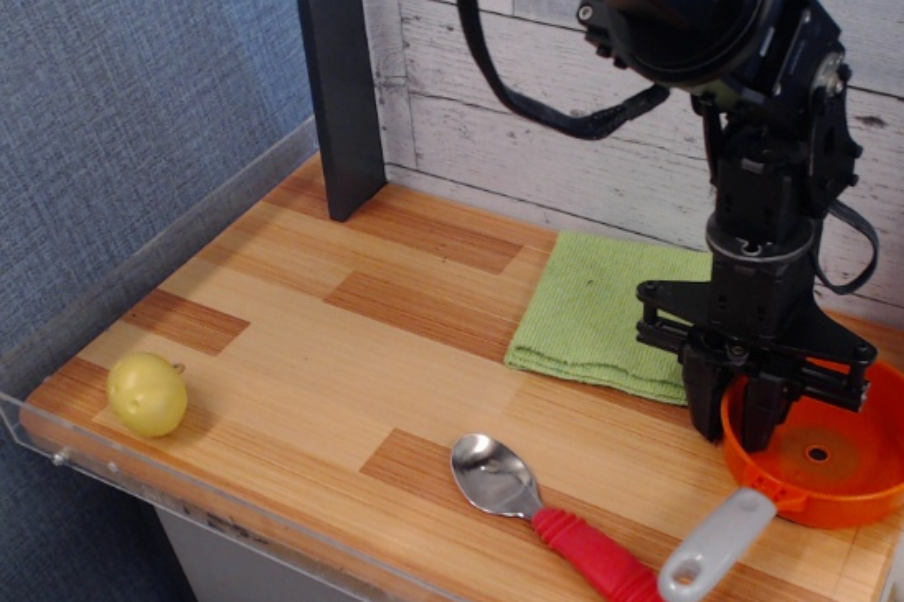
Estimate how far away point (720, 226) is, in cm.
38.1
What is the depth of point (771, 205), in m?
0.360
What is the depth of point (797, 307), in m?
0.411
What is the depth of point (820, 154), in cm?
34.2
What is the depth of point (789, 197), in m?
0.355
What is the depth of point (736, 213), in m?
0.372
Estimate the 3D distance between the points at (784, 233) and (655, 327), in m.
0.091
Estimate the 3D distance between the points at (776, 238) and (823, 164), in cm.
3.2
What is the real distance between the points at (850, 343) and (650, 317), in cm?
8.7
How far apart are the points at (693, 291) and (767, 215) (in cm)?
7.3
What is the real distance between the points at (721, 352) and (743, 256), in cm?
6.6
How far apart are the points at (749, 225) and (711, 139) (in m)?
0.034
